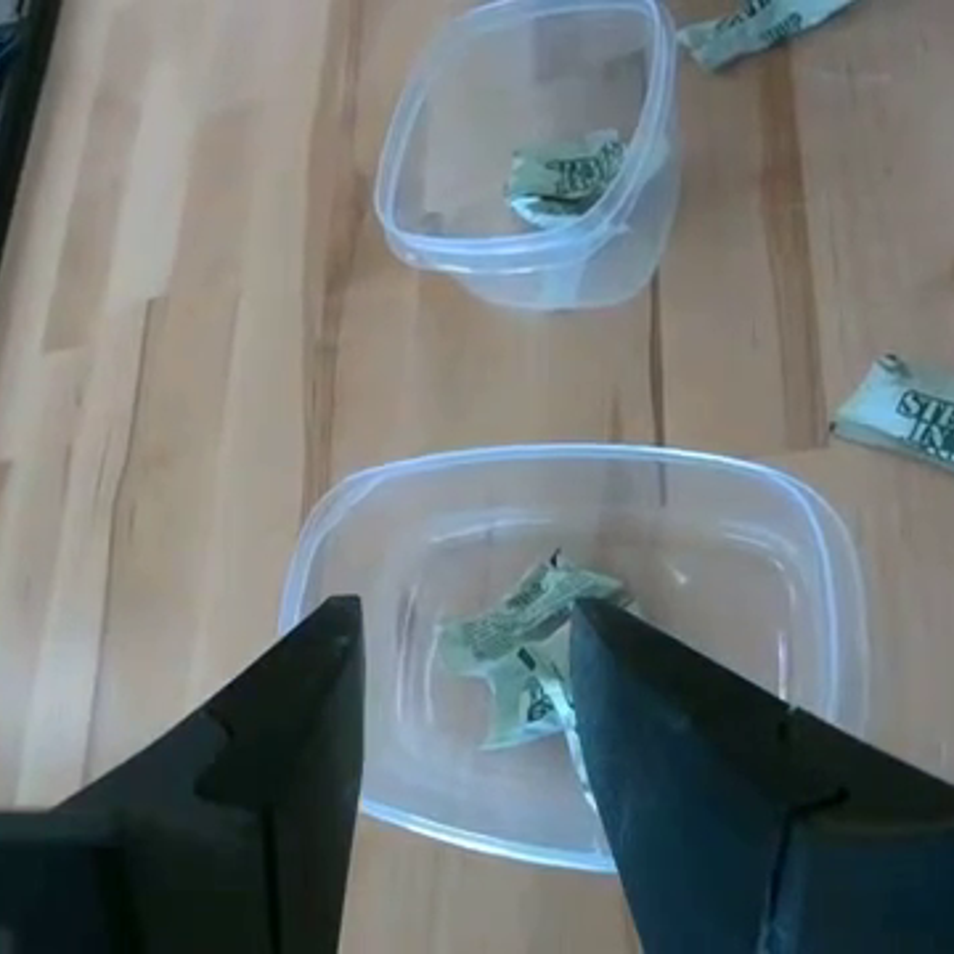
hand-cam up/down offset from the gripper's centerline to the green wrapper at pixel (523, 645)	Down: 67 millimeters.
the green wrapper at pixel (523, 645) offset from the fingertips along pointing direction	111 millimeters.
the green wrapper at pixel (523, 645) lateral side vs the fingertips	Right.
